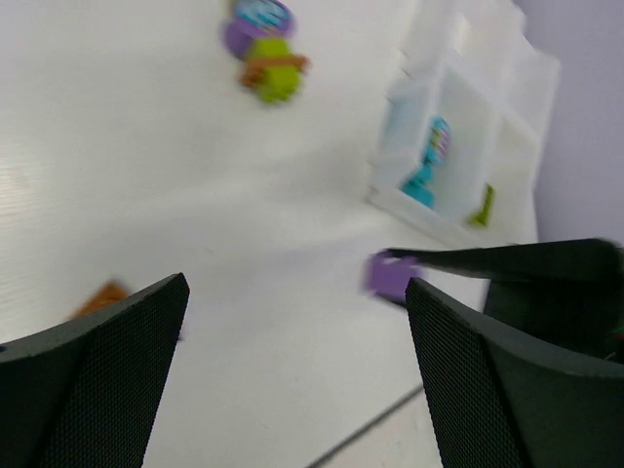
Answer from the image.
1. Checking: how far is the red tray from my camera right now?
I can't see the red tray here.
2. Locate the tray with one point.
[458, 107]
